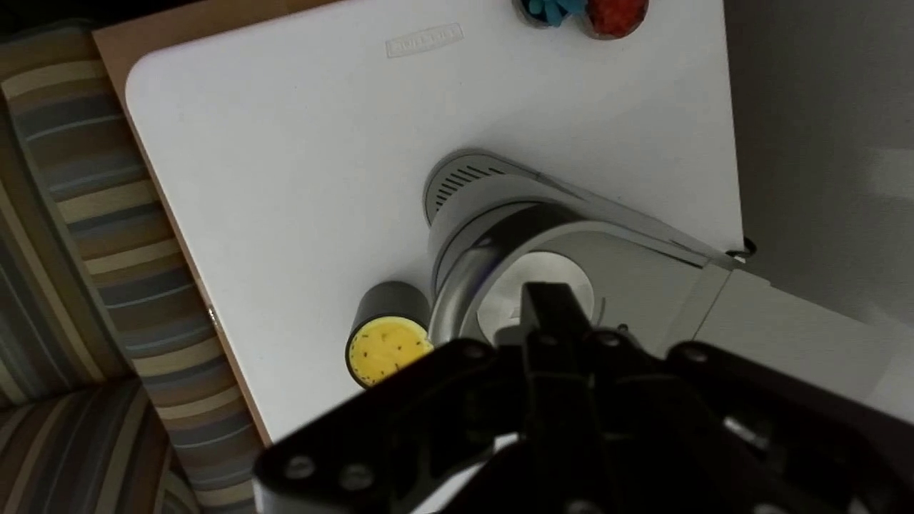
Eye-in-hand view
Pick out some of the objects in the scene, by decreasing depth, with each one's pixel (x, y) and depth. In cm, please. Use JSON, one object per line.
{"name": "striped armchair", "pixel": [120, 392], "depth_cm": 80.2}
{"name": "black cup with yellow top", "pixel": [388, 333], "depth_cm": 50.9}

